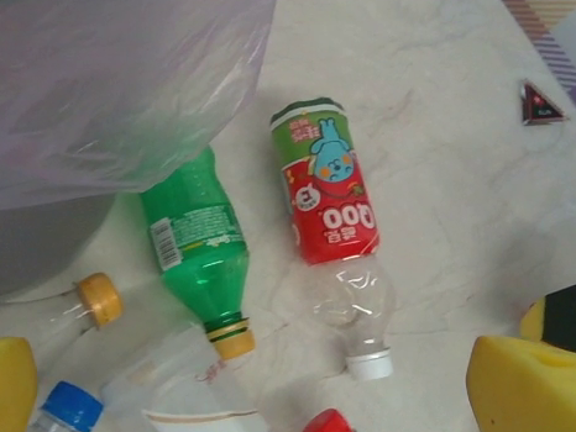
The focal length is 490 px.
<question>Is the claim 'the green bottle at (195, 228) is not on the left side of the photo' correct?</question>
<answer>No</answer>
<question>If the green bottle at (195, 228) were nudged toward the picture's centre line, which way would it travel, left or right?</question>
<answer>Right</answer>
